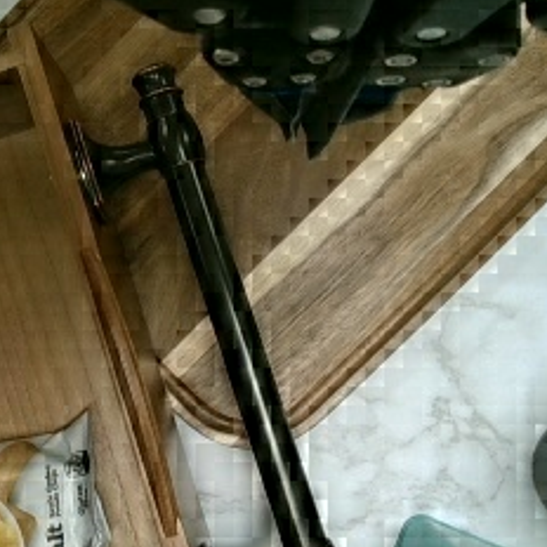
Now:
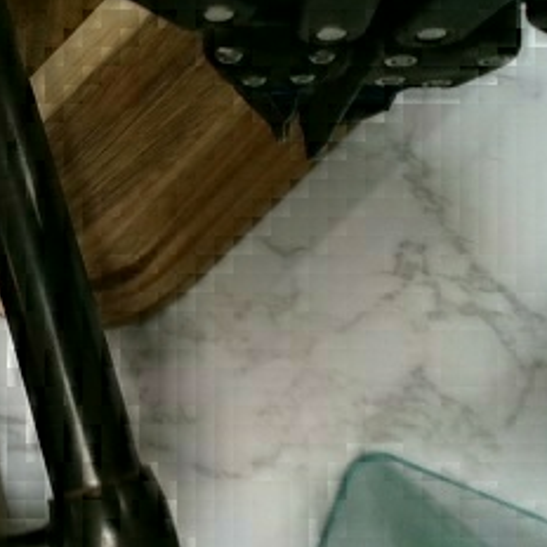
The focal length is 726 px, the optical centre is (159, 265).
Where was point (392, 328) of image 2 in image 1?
[430, 446]
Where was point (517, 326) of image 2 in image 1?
[498, 446]
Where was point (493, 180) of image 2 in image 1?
[486, 364]
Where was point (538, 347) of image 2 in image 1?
[508, 458]
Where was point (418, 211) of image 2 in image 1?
[444, 379]
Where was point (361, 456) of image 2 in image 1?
[413, 517]
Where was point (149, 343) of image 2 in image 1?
hidden
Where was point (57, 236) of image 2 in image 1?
[283, 427]
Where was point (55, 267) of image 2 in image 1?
[284, 443]
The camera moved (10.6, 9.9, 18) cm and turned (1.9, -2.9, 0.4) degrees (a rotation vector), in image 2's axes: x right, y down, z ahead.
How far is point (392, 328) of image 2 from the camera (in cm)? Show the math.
In image 1: (430, 446)
Lens distortion: small
Corrected for the turn = (430, 446) rotated by (-1.9, 2.9, -0.4) degrees = (477, 474)
Shift in y = 474 - 328 = 146 px
Pixels from centre = 474 - 265 = 209 px
Depth = (focal length * move down - pixels from centre * move ahead) / shift = (726 * 9.9 - 209 * 18) / 146 = (7187.4 - 3762) / 146 = 3425.4 / 146 = 23.5 cm
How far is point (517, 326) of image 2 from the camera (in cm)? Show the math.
In image 1: (498, 446)
Lens distortion: small
Corrected for the turn = (498, 446) rotated by (-1.9, 2.9, -0.4) degrees = (549, 474)
Shift in y = 474 - 326 = 148 px
Pixels from centre = 474 - 265 = 209 px
Depth = (focal length * move down - pixels from centre * move ahead) / shift = (726 * 9.9 - 209 * 18) / 148 = (7187.4 - 3762) / 148 = 3425.4 / 148 = 23.1 cm
